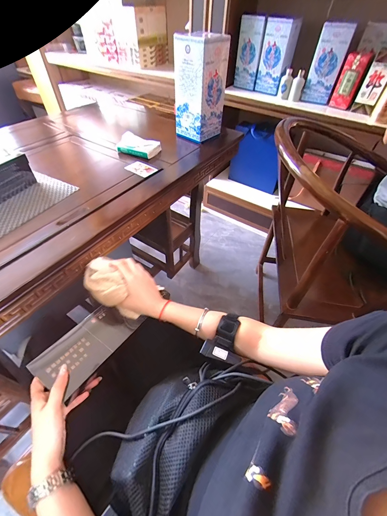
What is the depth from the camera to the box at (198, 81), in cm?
79.1
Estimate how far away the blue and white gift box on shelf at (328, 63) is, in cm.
108.1
